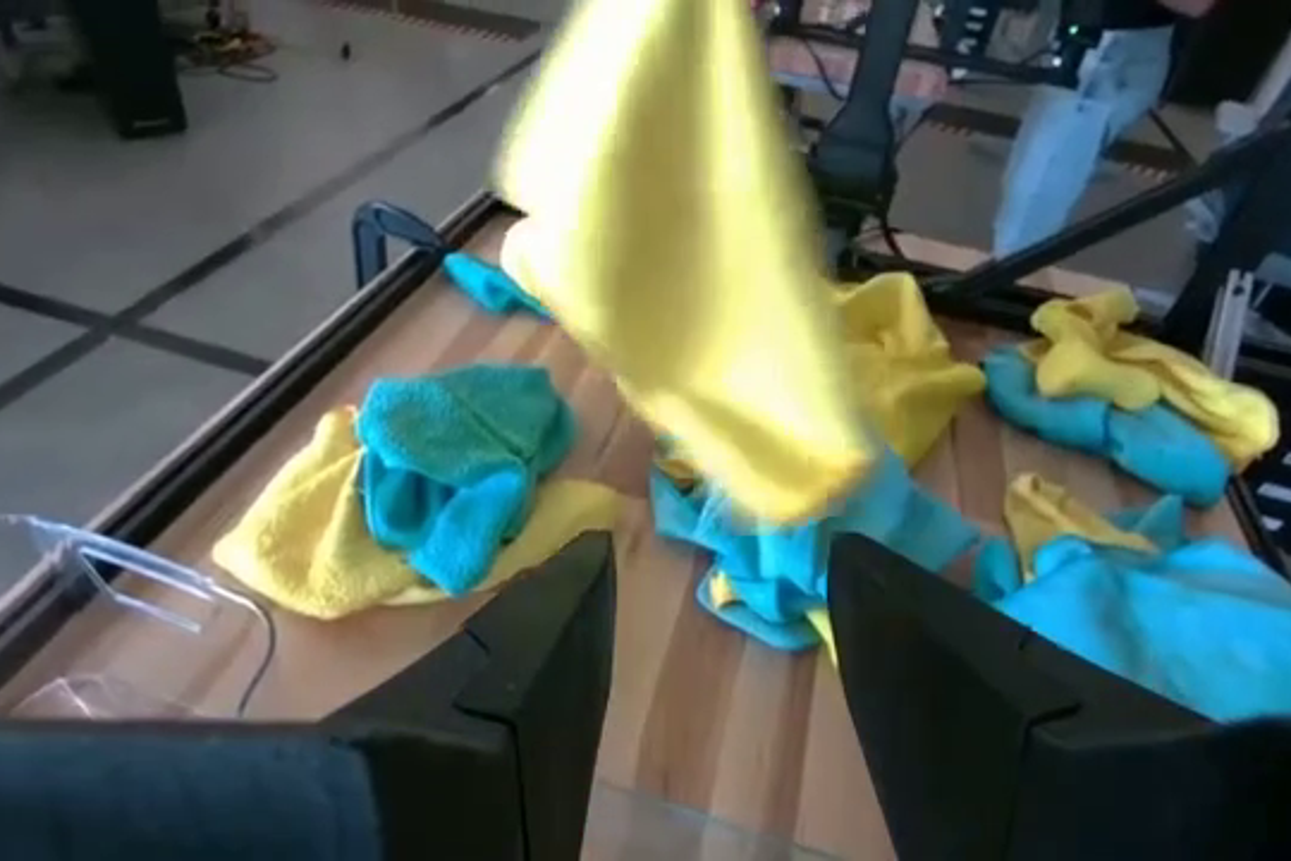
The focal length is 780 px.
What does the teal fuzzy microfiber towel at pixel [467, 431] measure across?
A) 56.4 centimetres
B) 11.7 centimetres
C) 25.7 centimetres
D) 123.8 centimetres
B)

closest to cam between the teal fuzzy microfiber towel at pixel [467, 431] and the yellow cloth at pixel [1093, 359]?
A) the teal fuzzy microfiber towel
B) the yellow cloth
A)

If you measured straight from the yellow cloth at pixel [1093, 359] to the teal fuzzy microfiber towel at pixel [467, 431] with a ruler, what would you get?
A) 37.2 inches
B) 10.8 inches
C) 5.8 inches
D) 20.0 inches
D)

